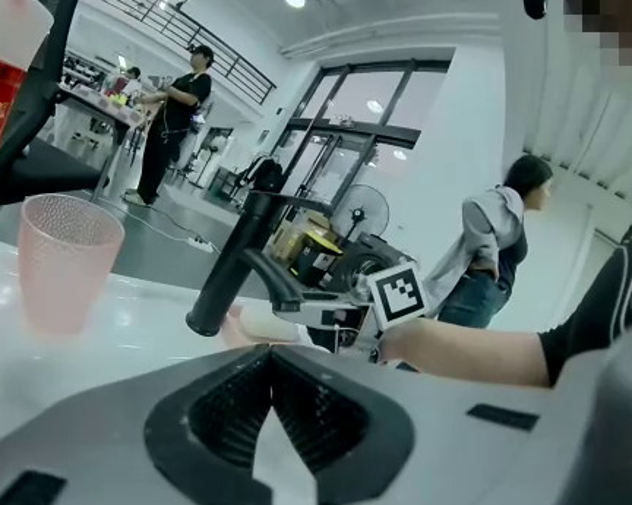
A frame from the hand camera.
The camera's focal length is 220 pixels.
Looking through the camera, the point at [310, 91] is about 4.7m away.
Seen from the camera, the point at [240, 41] lies at a depth of 3.8m.
The distance from the camera to the point at [458, 249] comes out to 1.0m.
Comparing the point at [454, 278] with the point at [400, 94], the object at greater depth is the point at [400, 94].
Out of the point at [114, 189] and the point at [404, 62], the one further from the camera is the point at [404, 62].
The 3D distance between the point at [458, 249] and the point at [400, 94] comes to 3.8m.
